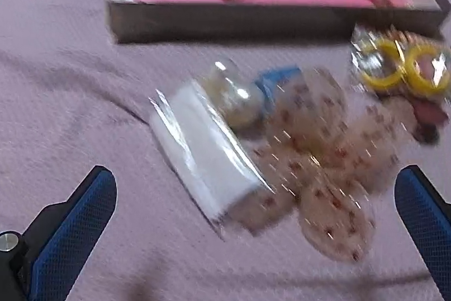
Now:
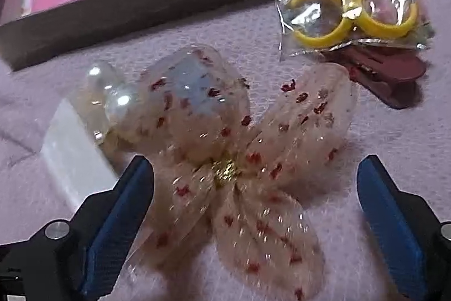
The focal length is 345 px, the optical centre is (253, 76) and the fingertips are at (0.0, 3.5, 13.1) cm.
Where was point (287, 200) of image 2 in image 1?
[357, 186]
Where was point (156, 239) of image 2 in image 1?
[265, 198]
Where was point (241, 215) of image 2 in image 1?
[325, 191]
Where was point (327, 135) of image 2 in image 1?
[392, 145]
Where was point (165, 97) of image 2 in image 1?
[295, 98]
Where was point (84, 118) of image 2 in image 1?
[207, 101]
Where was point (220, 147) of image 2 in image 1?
[320, 141]
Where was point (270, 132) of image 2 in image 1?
[356, 137]
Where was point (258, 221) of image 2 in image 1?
[334, 198]
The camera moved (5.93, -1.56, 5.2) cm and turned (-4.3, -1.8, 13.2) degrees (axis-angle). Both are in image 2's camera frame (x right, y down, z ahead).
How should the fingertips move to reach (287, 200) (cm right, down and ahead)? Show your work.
Match in image 1: (357, 186)
Lens distortion: too large to triangulate
Depth by eye ≈ 12.5 cm
Right of the camera ≈ 1.3 cm
Down from the camera ≈ 4.7 cm
Offset = (right, down, depth) - fingertips = (1.3, 4.7, 12.5) - (0.0, 3.5, 13.1) = (1.3, 1.2, -0.6) cm
If I closed now, would that point be between the fingertips? maybe
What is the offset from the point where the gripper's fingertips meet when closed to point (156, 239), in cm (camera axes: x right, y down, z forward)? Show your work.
Match in image 1: (265, 198)
Lens distortion: too large to triangulate
Depth by eye ≈ 11.3 cm
Right of the camera ≈ -3.6 cm
Down from the camera ≈ 6.0 cm
Offset = (right, down, depth) - fingertips = (-3.6, 6.0, 11.3) - (0.0, 3.5, 13.1) = (-3.6, 2.5, -1.8) cm
If I closed now, would that point be between the fingertips? no
